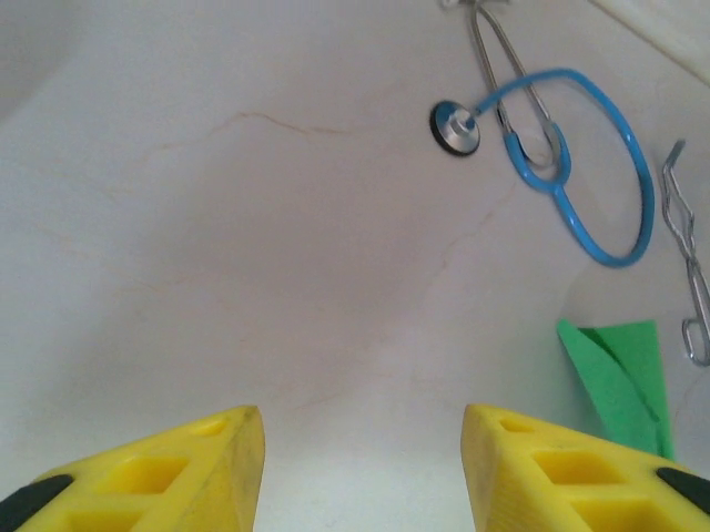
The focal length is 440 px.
Give the distance from the end effector fingertips to the green paper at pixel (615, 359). (Unit: cm) Answer: 30.6 cm
Relative to the claw's center line in the wrist camera, how far up or down is the blue stethoscope? (Unit: cm) Answer: 2.8 cm up
Lateral offset direction of the blue stethoscope relative to the TCP: left or right? Answer: right
gripper pushed 34 cm where it points... still short of the blue stethoscope? Answer: no
